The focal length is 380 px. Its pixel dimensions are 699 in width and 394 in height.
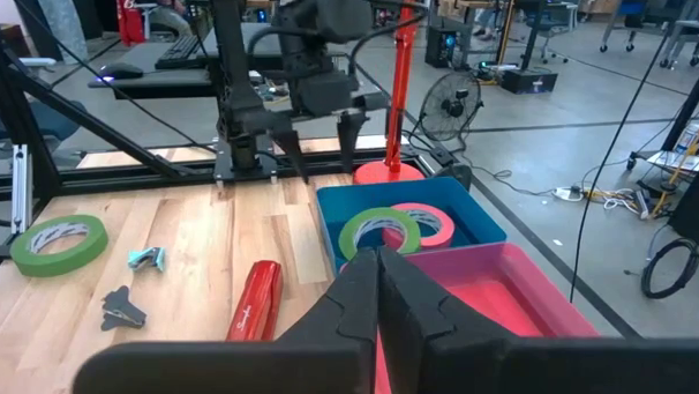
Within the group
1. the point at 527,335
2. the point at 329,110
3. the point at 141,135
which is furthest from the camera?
the point at 141,135

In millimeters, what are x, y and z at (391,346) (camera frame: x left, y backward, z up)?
(-10, -86, -34)

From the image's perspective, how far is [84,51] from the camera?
452.8 cm

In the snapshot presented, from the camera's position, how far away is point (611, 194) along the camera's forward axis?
8.072 feet

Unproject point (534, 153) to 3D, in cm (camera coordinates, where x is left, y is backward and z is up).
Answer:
(-145.9, -296.8, 34.6)

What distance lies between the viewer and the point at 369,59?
524.4 cm

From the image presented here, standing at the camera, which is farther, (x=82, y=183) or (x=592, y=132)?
(x=592, y=132)

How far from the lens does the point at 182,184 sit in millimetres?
738

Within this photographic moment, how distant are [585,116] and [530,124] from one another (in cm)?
73.4

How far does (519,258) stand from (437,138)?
2.567m

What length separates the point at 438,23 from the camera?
505.7 centimetres

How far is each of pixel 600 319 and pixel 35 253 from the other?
1.903 meters

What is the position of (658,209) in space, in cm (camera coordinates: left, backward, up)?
(-185.2, -225.9, -7.6)

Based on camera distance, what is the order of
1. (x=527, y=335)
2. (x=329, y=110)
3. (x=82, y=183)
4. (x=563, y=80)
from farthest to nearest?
(x=563, y=80) > (x=82, y=183) > (x=527, y=335) > (x=329, y=110)

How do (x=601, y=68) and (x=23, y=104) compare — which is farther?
(x=601, y=68)

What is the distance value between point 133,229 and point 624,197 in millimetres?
2818

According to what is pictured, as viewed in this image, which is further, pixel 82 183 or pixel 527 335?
pixel 82 183

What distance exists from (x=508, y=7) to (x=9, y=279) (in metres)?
5.090

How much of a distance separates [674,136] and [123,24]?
19.256 feet

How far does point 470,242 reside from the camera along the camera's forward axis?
0.618 metres

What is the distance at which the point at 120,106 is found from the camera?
332.4cm

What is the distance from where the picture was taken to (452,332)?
0.061m

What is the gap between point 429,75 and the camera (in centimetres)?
465.7
